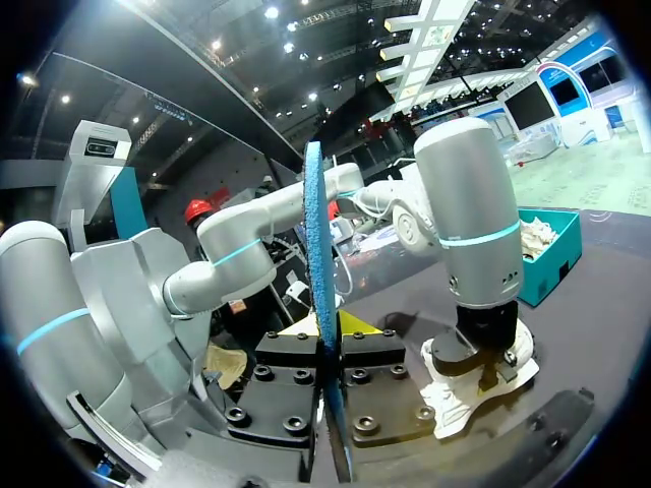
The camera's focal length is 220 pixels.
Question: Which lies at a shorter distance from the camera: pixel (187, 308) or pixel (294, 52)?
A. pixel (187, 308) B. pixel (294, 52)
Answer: A. pixel (187, 308)

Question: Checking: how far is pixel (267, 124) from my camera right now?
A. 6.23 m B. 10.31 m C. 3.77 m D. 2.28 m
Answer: A. 6.23 m

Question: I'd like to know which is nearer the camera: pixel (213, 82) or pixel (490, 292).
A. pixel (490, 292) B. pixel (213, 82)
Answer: A. pixel (490, 292)

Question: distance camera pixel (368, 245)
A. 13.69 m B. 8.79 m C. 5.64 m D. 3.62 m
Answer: C. 5.64 m

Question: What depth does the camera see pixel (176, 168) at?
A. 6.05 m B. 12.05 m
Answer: A. 6.05 m

